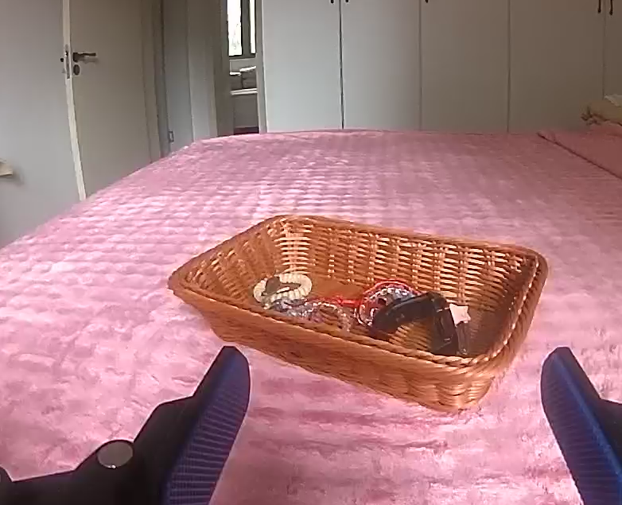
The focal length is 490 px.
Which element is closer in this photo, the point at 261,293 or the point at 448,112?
the point at 261,293

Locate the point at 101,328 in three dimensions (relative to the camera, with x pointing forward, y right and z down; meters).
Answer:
(0.446, -0.207, 0.073)

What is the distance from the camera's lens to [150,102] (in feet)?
9.800

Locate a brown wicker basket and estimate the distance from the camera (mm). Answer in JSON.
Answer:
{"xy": [465, 268], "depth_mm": 429}

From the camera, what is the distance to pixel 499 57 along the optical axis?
1.952 metres

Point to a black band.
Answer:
(417,317)

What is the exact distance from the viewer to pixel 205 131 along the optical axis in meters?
4.018

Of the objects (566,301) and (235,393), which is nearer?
(235,393)

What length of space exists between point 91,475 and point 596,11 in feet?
8.015

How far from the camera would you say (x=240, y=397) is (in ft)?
0.381

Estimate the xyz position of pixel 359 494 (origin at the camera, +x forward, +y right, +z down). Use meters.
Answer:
(0.254, 0.023, 0.137)

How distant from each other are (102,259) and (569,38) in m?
2.138

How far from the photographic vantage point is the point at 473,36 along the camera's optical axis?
6.358 ft

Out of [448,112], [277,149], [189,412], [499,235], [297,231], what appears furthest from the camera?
[448,112]

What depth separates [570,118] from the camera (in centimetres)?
199.0

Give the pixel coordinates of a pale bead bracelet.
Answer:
[284, 285]

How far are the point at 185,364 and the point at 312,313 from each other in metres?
0.114

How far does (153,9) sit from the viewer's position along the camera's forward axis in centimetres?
342.1

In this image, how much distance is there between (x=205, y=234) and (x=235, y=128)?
4235 millimetres

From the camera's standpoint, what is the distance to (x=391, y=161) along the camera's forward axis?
1.041m
